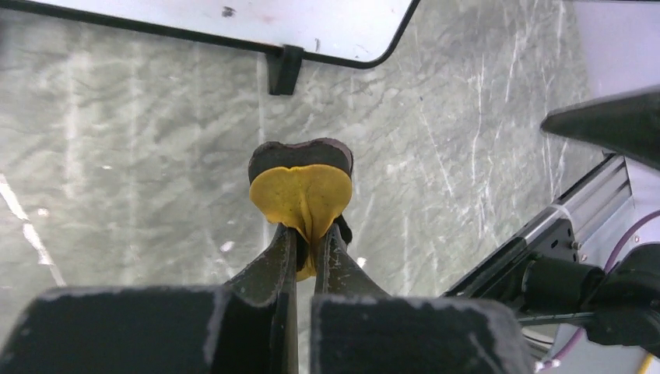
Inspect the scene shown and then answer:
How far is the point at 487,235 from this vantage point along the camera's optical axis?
346 millimetres

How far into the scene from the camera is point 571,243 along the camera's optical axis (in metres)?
0.41

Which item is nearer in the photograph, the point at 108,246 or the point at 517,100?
the point at 108,246

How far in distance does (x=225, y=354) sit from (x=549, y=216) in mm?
456

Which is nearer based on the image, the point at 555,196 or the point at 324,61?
the point at 324,61

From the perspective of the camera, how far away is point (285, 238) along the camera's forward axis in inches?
4.54

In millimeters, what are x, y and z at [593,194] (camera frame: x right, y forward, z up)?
(362, 456, -7)

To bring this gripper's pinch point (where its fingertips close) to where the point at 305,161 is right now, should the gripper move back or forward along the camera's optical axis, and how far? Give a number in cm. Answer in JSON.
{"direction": "back", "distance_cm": 3.9}

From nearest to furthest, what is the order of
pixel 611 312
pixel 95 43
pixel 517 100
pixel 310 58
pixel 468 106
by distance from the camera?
1. pixel 95 43
2. pixel 310 58
3. pixel 611 312
4. pixel 468 106
5. pixel 517 100

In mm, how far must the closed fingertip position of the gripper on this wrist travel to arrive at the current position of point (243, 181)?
91

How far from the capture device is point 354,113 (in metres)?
0.27

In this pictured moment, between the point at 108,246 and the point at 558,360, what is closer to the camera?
the point at 108,246

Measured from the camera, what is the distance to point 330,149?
0.11 meters

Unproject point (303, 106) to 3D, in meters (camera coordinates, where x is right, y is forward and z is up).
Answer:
(-0.019, 0.243, 0.060)

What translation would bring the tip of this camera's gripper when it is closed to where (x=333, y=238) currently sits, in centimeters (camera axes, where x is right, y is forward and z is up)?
(0.8, -3.3, 0.0)

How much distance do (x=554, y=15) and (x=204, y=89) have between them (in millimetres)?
459

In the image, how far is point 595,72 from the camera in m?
0.46

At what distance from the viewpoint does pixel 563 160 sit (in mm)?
421

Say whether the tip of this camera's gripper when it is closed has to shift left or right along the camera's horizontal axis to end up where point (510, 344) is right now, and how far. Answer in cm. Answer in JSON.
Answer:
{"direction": "right", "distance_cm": 2.3}

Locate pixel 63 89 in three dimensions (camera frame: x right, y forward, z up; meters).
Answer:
(-0.140, 0.175, 0.053)

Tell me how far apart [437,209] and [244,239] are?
0.590 feet

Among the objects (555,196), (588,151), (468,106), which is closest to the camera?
(468,106)

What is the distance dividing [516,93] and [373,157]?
8.40 inches

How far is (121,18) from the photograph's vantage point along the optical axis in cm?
16.8

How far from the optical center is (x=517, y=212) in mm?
372

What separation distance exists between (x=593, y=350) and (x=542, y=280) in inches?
9.05

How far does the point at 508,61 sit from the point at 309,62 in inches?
9.68
